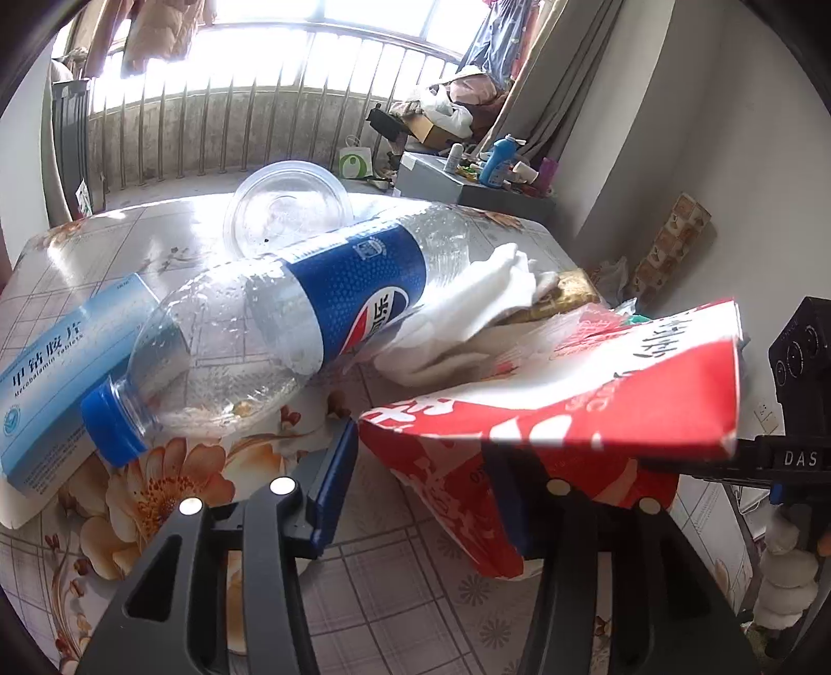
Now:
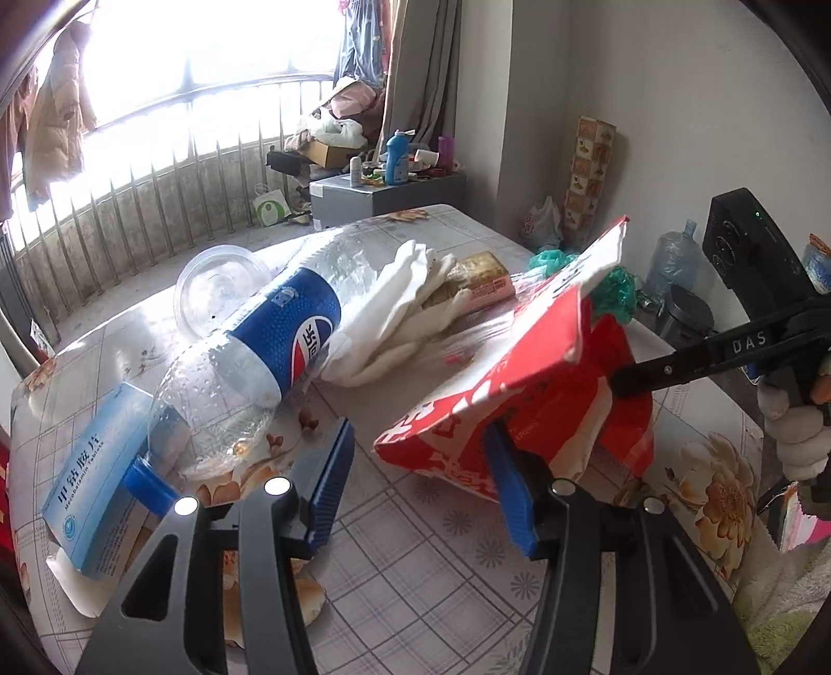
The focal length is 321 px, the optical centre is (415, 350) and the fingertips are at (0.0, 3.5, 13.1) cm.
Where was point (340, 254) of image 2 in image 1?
[438, 228]
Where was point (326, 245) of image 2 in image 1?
[431, 212]
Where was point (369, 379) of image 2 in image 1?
[424, 382]
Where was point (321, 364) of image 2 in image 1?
[380, 346]
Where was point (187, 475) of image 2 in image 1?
[163, 422]
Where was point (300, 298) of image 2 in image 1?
[388, 258]
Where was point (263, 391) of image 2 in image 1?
[298, 349]
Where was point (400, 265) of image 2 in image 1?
[500, 265]
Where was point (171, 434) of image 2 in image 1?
[158, 364]
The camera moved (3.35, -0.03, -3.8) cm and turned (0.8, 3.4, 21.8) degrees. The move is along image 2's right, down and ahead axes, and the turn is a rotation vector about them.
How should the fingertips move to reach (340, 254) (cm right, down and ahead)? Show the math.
Same point in image 1: (438, 228)
Lens distortion: too large to triangulate
Estimated depth ≈ 23.9 cm
Right of the camera ≈ -5.9 cm
Down from the camera ≈ -7.6 cm
From the fingertips = (right, down, depth) - fingertips = (-5.9, -7.6, 23.9) - (0.0, 3.5, 13.1) = (-5.9, -11.1, 10.8) cm
Between the fingers? no
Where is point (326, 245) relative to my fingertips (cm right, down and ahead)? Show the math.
Same point in image 1: (431, 212)
Lens distortion: too large to triangulate
Estimated depth ≈ 23.6 cm
Right of the camera ≈ -7.0 cm
Down from the camera ≈ -8.3 cm
From the fingertips = (right, down, depth) - fingertips = (-7.0, -8.3, 23.6) - (0.0, 3.5, 13.1) = (-7.0, -11.8, 10.5) cm
Between the fingers? no
